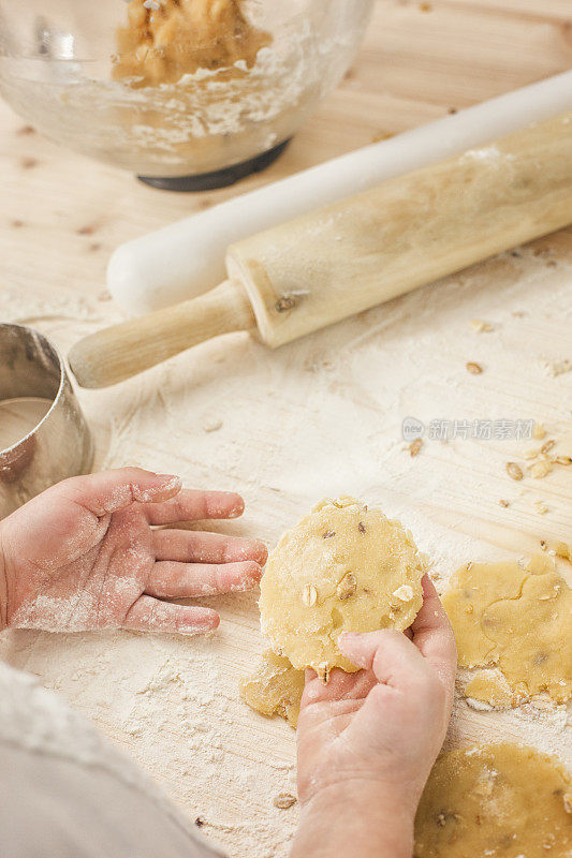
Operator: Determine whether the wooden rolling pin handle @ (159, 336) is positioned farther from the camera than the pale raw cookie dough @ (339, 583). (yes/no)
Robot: yes
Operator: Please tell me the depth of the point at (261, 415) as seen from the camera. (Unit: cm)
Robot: approx. 62.1cm
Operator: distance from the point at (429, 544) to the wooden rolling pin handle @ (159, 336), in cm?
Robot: approx. 17.9cm
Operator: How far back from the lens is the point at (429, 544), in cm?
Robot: approx. 55.4cm
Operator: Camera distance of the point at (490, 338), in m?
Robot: approx. 0.636m
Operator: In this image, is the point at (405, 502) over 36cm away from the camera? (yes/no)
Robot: yes
